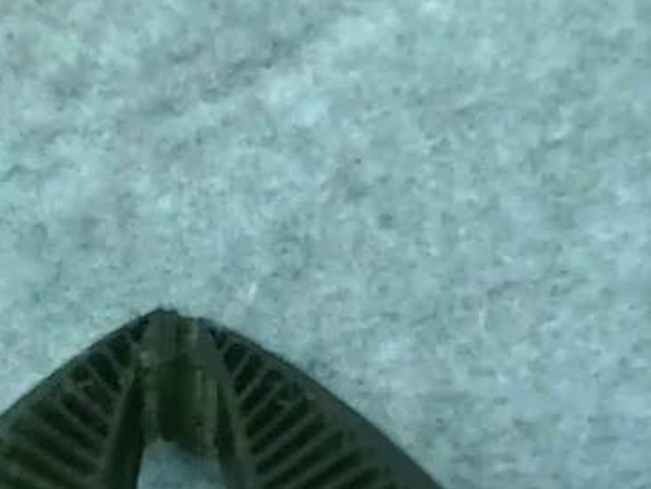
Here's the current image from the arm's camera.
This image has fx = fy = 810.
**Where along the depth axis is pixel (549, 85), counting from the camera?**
Roughly 111 mm.

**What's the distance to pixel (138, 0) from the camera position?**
Roughly 109 mm.

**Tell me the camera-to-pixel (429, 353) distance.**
Roughly 118 mm.

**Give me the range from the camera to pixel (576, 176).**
Roughly 113 mm.

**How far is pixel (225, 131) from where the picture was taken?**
Roughly 112 mm.

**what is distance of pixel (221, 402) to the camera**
Roughly 102 mm.

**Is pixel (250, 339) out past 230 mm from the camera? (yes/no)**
No.

